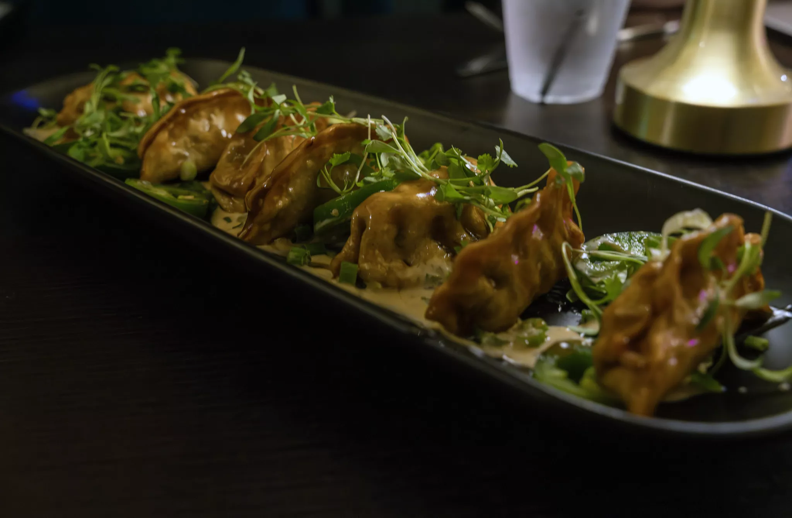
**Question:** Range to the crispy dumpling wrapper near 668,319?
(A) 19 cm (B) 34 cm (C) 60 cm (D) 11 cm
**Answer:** (B)

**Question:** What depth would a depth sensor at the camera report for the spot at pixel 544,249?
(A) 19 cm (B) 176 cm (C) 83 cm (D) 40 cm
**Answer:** (D)

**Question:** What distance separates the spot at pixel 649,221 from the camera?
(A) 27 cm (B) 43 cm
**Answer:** (B)

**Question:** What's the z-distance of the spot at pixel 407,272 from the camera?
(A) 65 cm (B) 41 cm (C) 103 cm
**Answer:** (B)

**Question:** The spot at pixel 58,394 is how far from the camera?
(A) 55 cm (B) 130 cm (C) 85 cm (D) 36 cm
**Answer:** (D)

